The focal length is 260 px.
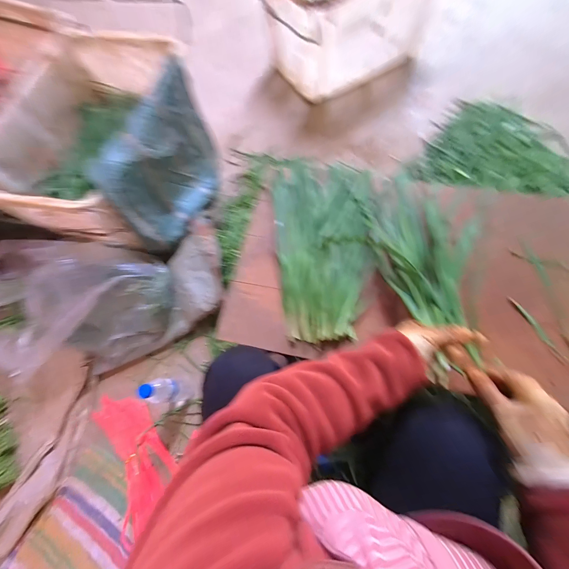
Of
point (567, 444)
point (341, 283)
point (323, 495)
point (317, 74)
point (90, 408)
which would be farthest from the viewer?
point (317, 74)

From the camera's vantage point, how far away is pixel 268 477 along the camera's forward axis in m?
0.20

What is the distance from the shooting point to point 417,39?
110.8 cm

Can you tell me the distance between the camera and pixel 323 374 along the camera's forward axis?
311mm

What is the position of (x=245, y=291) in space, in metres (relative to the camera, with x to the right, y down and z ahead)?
(-0.076, 0.014, 0.505)

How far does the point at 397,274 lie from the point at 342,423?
27.3 centimetres

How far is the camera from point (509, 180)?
2.517 ft

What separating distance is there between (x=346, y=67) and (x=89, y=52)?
96.3cm

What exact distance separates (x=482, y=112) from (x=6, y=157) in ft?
5.78

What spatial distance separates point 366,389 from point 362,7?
4.130ft

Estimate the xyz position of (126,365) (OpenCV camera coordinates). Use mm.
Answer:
(-519, 266, 840)

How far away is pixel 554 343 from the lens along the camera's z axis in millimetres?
438

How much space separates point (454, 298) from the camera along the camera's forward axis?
388mm

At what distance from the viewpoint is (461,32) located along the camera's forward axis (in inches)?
50.90

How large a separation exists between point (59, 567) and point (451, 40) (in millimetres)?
2608

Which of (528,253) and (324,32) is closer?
(528,253)

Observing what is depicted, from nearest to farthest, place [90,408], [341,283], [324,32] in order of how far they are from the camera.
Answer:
[341,283] < [90,408] < [324,32]

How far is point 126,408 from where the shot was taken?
773 millimetres

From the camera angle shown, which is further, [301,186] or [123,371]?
[123,371]

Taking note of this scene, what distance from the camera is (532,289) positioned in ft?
1.53

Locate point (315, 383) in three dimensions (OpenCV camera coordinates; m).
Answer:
(0.037, 0.118, 0.305)

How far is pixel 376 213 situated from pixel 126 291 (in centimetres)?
71.4
